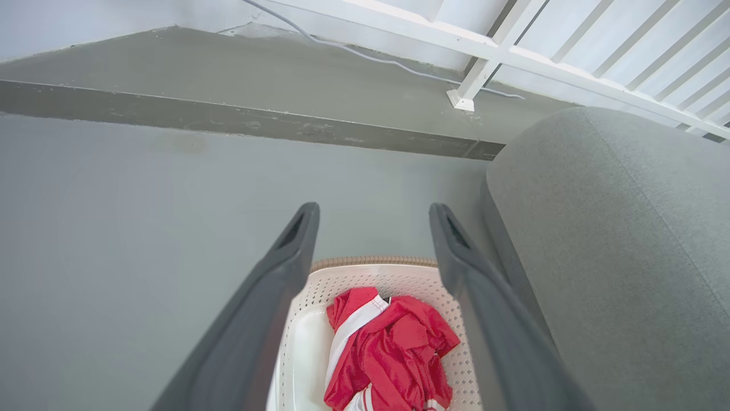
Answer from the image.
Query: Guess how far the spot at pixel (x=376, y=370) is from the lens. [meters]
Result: 0.353 m
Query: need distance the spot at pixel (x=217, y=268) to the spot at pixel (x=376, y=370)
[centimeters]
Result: 28.0 cm
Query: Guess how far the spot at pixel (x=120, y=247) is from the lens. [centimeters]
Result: 40.2 cm
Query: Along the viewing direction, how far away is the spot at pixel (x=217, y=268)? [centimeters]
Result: 43.1 cm
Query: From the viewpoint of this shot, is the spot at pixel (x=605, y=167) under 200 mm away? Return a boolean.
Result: False
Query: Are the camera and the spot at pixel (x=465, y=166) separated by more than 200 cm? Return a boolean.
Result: False
